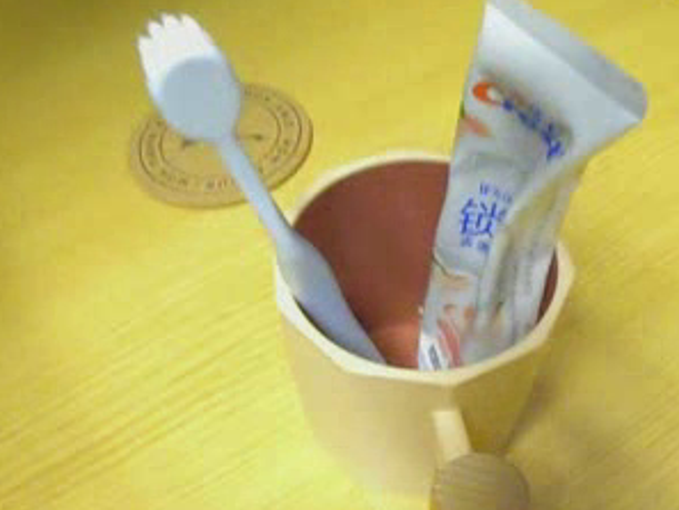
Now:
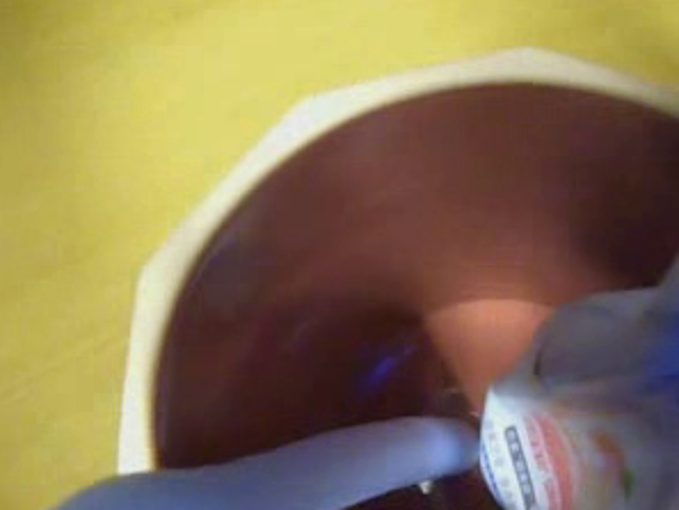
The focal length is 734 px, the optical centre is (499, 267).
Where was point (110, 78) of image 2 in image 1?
[38, 74]
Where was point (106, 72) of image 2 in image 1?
[35, 71]
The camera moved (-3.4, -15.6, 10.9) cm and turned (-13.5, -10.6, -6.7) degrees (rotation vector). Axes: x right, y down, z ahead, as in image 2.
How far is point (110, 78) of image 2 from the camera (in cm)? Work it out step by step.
Match in image 1: (38, 74)
Lens distortion: too large to triangulate
Estimated depth ≈ 24.0 cm
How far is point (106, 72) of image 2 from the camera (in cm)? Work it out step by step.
Match in image 1: (35, 71)
Lens distortion: too large to triangulate
Estimated depth ≈ 24.1 cm
